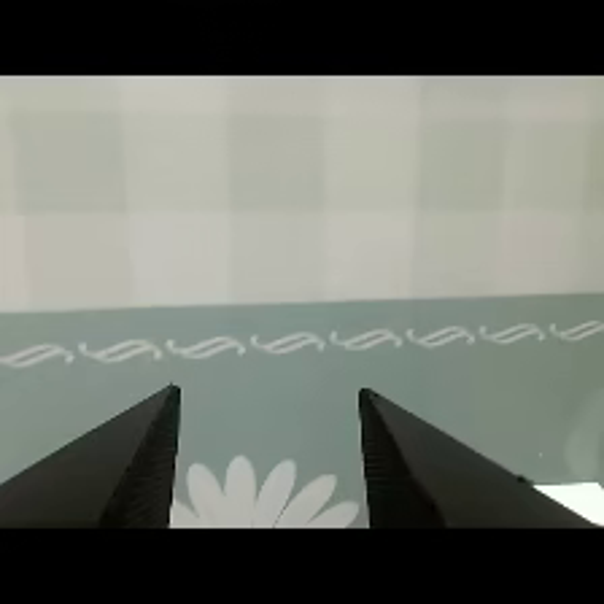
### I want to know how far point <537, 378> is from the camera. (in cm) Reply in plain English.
The z-distance from the camera to point <537, 378> is 31 centimeters.

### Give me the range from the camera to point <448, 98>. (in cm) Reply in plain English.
The z-distance from the camera to point <448, 98> is 27 centimeters.

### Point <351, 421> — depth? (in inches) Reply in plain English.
Along the camera's viewing axis, point <351, 421> is 12 inches out.

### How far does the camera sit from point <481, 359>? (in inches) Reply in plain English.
From the lens, point <481, 359> is about 12 inches away.

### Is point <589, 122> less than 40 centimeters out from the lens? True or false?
true

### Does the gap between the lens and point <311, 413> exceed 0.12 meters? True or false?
true

